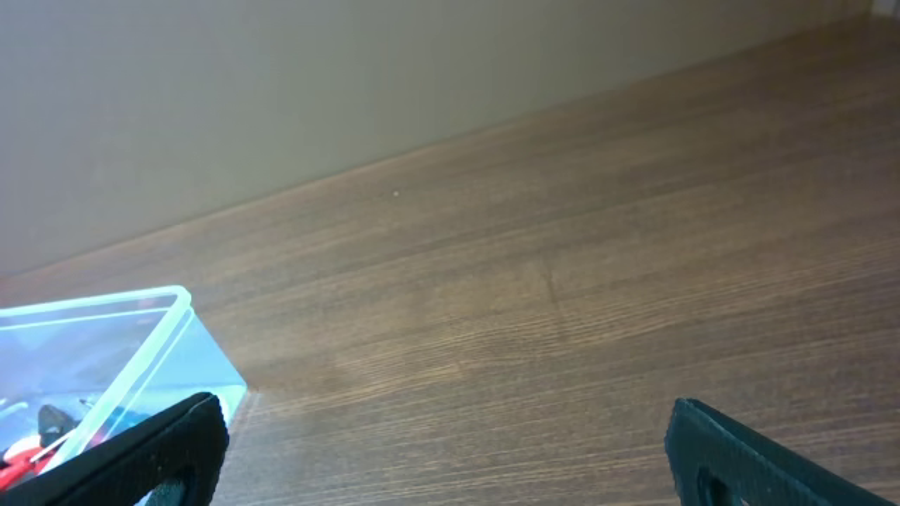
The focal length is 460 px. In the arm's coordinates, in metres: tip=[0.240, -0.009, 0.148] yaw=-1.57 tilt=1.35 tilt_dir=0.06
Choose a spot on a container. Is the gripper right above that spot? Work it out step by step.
Container: pixel (107, 356)
Spot straight below the gripper: below the picture
Gap right in the picture: about -0.325 m
Gap up in the picture: about 0.184 m
Picture right, in the arm's axes = (cos(yaw), sin(yaw)) = (cos(-1.57), sin(-1.57)) = (0.001, -1.000)
Picture up, in the arm's axes = (-sin(yaw), cos(yaw)) = (1.000, 0.001)
Move = gap right * picture right + gap up * picture up = -0.325 * (0.001, -1.000) + 0.184 * (1.000, 0.001) = (0.184, 0.325) m
New position = tip + move = (0.240, -0.009) + (0.184, 0.325) = (0.424, 0.316) m
Distance to move = sqrt(0.184^2 + 0.325^2) = 0.373 m
Lined up (within 0.02 m)? 0.373 >= 0.02, so no
